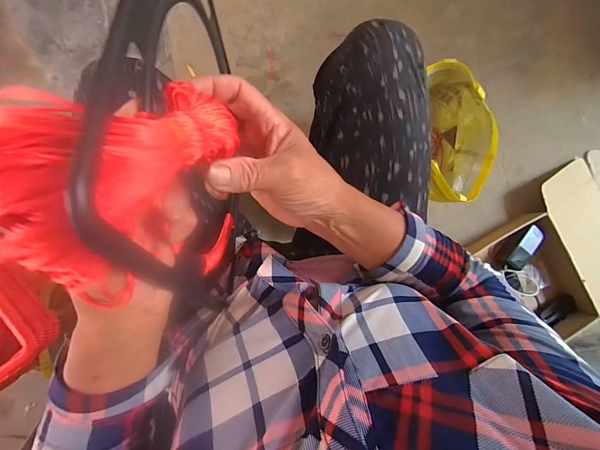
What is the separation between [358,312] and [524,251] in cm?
72.8

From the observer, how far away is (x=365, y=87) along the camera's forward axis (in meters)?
0.41

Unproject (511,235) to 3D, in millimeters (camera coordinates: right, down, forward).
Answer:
(569, 28, 805)

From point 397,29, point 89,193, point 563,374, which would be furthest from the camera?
point 397,29

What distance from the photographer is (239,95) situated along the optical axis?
226mm

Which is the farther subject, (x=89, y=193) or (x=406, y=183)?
(x=406, y=183)

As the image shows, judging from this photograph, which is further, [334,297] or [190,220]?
[334,297]

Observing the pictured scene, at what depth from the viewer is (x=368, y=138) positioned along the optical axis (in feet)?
1.36

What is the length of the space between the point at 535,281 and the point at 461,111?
49.4 cm

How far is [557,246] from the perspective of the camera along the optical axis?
0.77 metres

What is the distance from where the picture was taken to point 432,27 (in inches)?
33.47

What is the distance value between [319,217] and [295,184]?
0.05 m

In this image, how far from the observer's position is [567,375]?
21.7cm

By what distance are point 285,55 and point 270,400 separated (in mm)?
810

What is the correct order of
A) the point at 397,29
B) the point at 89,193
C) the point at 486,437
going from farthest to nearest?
the point at 397,29, the point at 486,437, the point at 89,193

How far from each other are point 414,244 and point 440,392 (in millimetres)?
132

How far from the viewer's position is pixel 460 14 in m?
0.81

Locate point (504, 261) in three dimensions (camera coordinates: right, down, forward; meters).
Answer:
(0.547, 0.097, 0.804)

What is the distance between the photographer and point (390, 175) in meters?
0.41

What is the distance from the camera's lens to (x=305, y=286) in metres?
0.33

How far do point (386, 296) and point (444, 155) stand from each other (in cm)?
64.2

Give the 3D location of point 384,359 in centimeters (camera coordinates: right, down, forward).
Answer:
(7.0, 11.0, 25.1)
